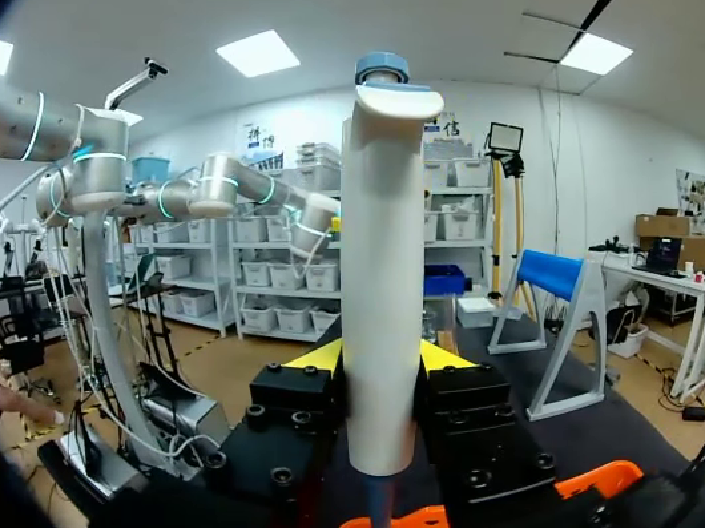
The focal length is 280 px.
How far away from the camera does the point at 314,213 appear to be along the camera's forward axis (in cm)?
72.1

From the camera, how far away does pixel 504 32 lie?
139.1 centimetres

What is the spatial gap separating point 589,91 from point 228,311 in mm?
4812

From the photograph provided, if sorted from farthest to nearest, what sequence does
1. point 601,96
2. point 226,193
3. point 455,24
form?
point 601,96, point 455,24, point 226,193

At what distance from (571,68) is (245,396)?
12.945 ft

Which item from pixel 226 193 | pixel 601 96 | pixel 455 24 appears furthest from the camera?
pixel 601 96

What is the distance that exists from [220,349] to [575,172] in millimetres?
4009

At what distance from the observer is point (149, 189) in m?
0.757

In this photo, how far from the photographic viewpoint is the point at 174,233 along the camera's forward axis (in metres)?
2.835

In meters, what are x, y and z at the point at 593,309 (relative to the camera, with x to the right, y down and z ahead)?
(0.363, 0.080, 0.306)

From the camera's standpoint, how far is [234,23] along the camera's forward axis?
1382 mm

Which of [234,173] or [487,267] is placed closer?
[234,173]

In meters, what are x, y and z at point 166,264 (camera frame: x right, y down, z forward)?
(-2.198, 0.049, 2.790)

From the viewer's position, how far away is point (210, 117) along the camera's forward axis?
3.027 m

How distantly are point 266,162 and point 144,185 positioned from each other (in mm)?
2295

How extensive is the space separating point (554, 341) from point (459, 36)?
2.299 m

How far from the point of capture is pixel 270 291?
248.4cm

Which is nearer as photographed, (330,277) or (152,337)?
(152,337)

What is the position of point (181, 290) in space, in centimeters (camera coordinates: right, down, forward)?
(-215.1, 37.1, 304.6)

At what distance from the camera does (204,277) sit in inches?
122.91

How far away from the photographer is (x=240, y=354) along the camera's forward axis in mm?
2297

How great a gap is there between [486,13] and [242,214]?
3005 millimetres
